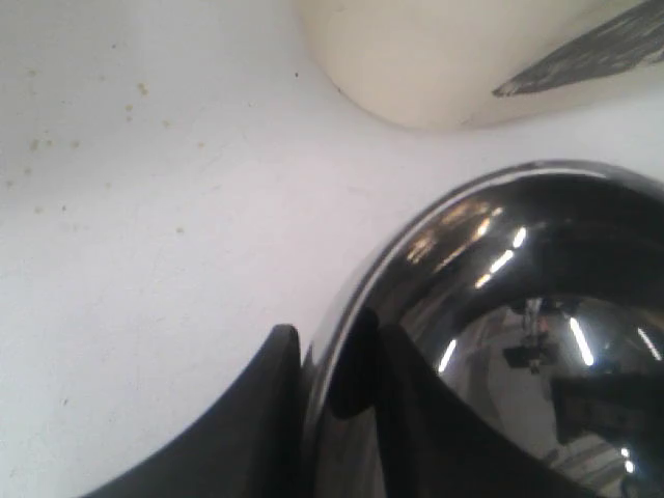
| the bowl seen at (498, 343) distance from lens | 136mm |
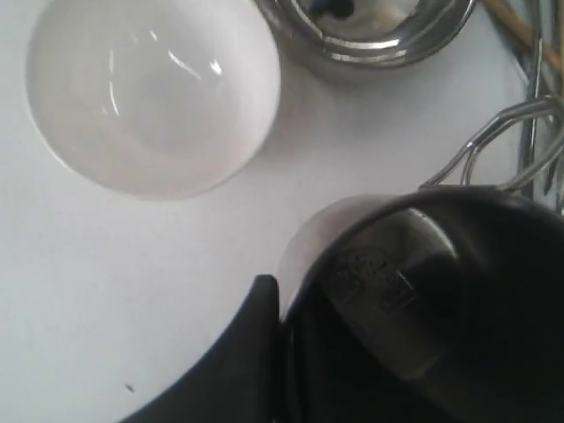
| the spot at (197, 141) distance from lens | 248mm |
